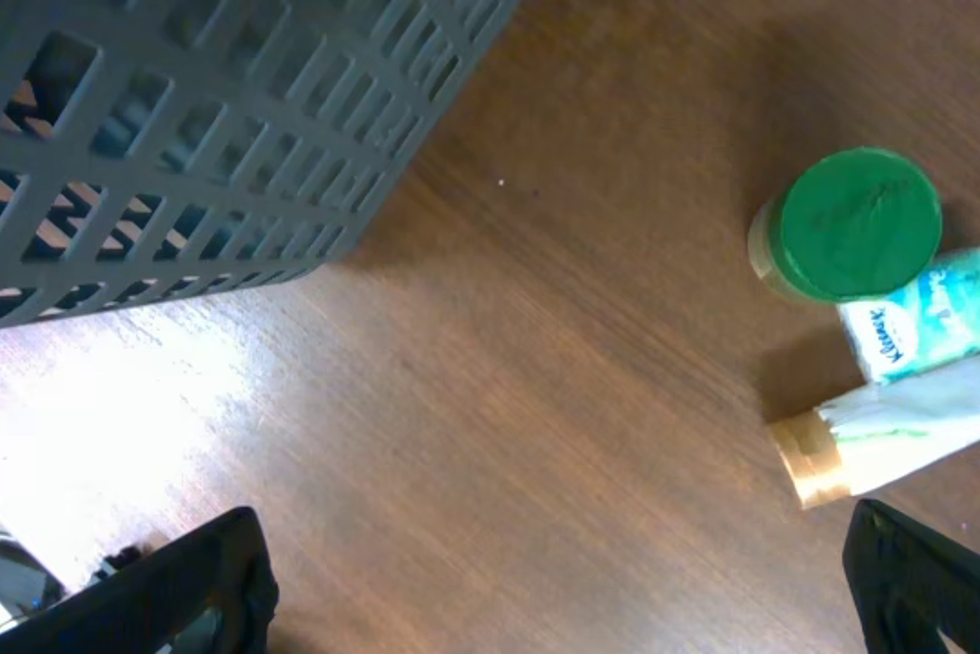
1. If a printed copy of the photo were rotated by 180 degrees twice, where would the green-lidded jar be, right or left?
right
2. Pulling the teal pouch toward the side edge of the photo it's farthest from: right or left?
left
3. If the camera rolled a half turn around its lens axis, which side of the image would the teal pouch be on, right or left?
left
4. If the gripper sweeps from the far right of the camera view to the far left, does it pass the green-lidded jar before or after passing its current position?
before
